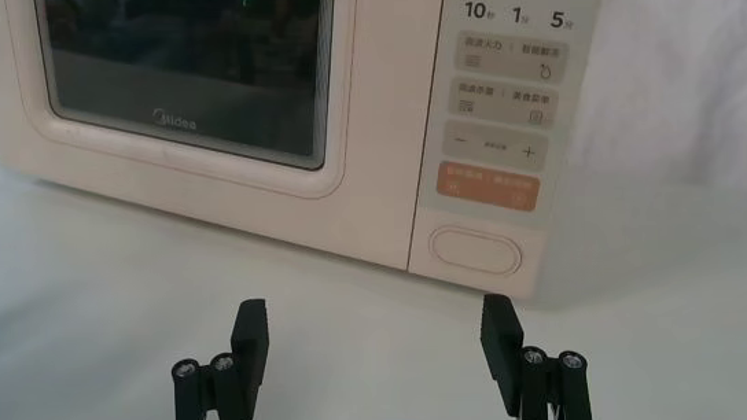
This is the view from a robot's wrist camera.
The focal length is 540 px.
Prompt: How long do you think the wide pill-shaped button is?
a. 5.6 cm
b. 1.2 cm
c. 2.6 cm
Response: a. 5.6 cm

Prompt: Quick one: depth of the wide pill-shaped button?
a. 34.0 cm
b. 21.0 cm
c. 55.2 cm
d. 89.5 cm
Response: a. 34.0 cm

